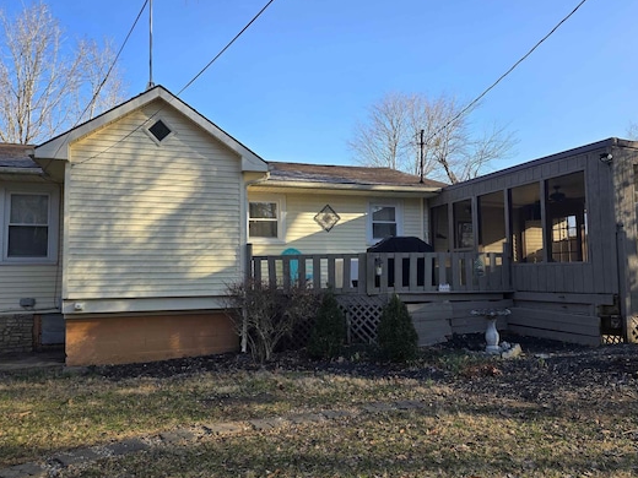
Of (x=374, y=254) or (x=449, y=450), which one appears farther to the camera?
(x=374, y=254)

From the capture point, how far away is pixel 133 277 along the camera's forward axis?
924cm

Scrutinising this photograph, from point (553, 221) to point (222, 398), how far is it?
26.8 ft

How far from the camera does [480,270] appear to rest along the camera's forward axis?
11096 mm

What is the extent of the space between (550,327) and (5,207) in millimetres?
10855

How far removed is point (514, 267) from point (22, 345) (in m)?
10.1

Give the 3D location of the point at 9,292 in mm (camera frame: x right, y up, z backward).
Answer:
(-5906, -1015, -10345)

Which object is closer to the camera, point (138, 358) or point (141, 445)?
point (141, 445)

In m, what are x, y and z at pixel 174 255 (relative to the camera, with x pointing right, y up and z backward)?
(-2.56, -0.29, -9.53)

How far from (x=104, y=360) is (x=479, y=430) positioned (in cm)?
674

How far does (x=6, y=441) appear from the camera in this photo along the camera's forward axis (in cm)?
499

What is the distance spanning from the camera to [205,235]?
32.0 ft

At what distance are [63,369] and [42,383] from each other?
3.31 feet

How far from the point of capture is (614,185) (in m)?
9.18

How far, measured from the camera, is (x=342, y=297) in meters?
9.87

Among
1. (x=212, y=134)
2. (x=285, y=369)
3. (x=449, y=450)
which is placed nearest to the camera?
(x=449, y=450)

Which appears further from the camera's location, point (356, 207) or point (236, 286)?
point (356, 207)

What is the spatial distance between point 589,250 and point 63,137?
30.8 ft

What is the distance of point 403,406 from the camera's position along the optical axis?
19.4 ft

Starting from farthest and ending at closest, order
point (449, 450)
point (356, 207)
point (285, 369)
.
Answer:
point (356, 207), point (285, 369), point (449, 450)

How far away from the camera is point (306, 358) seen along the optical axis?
349 inches

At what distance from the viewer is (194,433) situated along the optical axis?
200 inches

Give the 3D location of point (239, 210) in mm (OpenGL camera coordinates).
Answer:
(-1482, 544, -10014)
